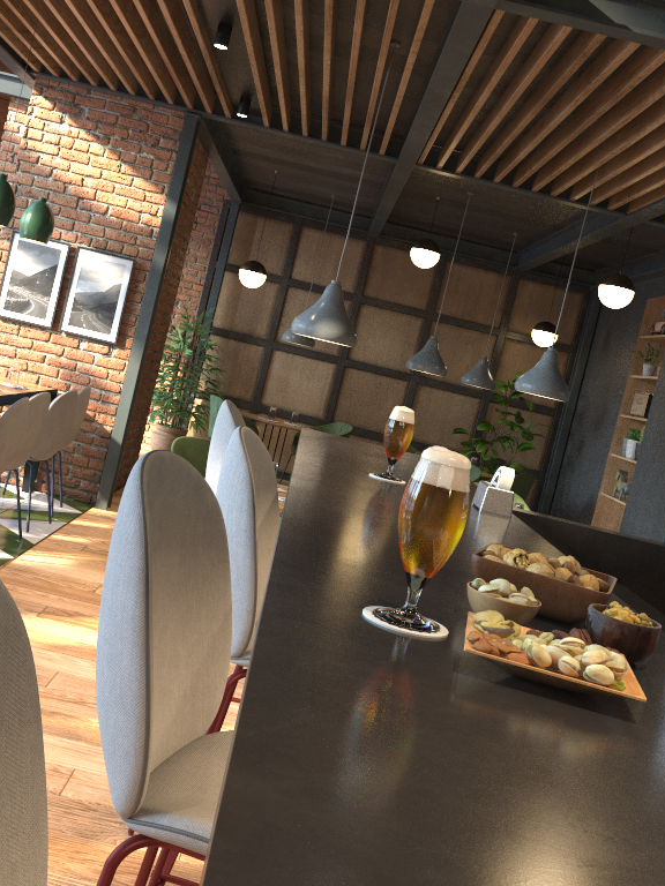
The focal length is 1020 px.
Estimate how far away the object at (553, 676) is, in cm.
103.4
